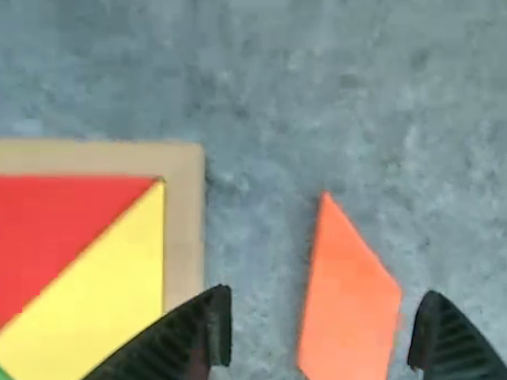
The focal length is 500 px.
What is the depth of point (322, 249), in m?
0.139
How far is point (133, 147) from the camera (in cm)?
13.8
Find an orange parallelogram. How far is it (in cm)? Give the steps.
Pixel: (349, 323)
Endpoints: (302, 316), (396, 330)
Span in pixels = √((396 − 302)² + (330 − 316)²) = 95 px
True span ≈ 2.7 cm
Depth = focal length × true span ÷ span in pixels = 500 × 2.7 ÷ 95 = 14.2 cm
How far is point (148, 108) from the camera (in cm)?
14.6
